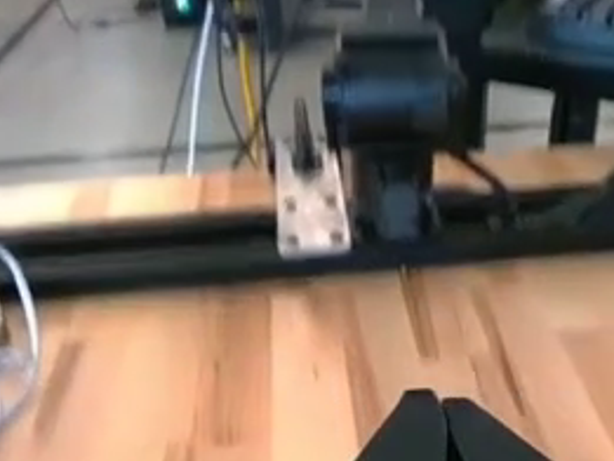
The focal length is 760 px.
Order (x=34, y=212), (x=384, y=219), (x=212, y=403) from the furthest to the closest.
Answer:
(x=34, y=212)
(x=384, y=219)
(x=212, y=403)

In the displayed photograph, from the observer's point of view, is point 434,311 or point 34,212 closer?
point 434,311

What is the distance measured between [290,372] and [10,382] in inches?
6.36

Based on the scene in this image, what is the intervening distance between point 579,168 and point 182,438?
398mm

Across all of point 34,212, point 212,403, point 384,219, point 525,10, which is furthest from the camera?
point 525,10

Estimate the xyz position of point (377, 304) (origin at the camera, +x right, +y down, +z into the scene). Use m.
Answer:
(0.047, 0.049, 0.494)

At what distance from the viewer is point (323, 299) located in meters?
0.501

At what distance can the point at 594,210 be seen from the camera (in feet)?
1.686

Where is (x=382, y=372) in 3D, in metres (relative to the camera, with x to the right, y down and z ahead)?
(0.044, 0.083, 0.435)

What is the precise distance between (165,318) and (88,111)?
2.711 m

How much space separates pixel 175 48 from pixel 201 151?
1.186m

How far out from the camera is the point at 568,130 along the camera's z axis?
76.6 cm

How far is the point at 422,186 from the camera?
51.2 cm

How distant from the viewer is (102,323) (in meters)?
0.498

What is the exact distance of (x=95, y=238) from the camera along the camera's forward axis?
1.853 feet

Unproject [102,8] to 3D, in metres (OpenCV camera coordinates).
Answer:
(-1.081, -1.176, 4.271)

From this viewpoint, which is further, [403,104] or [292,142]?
[292,142]

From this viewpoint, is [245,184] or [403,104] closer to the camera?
[403,104]

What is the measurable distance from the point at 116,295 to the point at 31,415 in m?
0.115

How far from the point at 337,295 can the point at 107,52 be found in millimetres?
3397

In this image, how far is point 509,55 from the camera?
2.443 ft

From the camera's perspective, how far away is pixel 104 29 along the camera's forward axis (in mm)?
3991

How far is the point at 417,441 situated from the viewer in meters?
0.086
